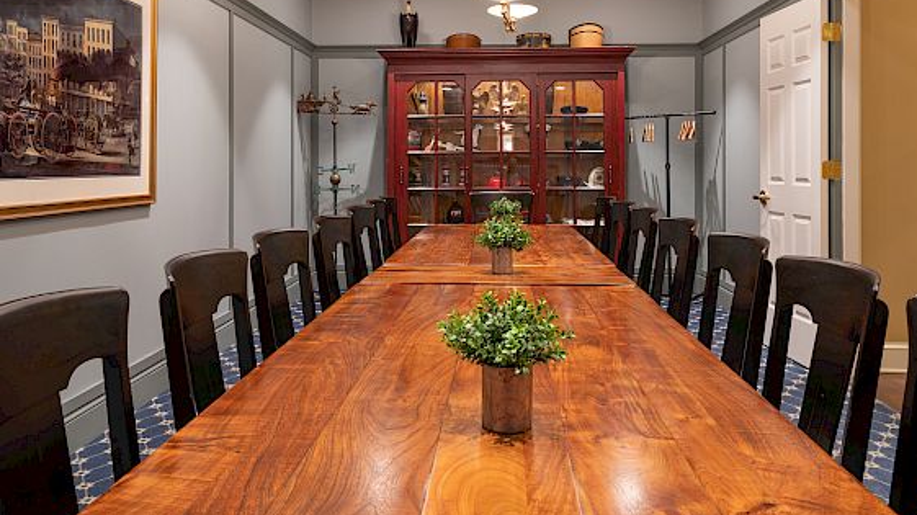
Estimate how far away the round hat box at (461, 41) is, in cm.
625.8
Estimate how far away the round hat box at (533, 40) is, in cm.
630.1
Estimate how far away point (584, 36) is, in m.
6.242
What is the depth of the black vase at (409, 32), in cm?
639.5
